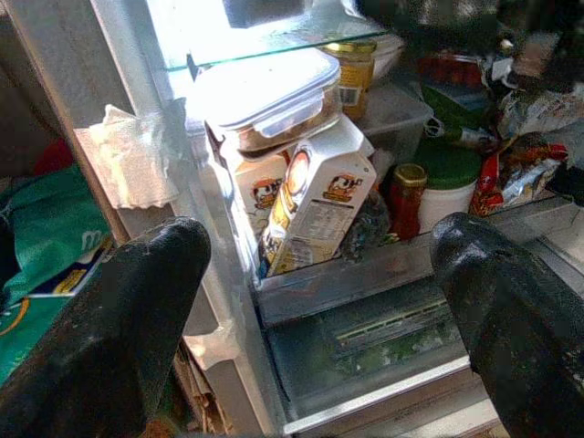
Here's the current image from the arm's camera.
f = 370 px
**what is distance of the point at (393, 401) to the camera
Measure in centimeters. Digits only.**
45.7

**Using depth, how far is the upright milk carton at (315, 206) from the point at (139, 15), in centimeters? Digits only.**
26.6

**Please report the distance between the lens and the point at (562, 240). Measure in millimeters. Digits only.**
534

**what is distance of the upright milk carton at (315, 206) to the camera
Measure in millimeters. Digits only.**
385

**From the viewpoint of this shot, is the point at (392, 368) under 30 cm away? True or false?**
False.

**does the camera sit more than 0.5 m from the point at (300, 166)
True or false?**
False.

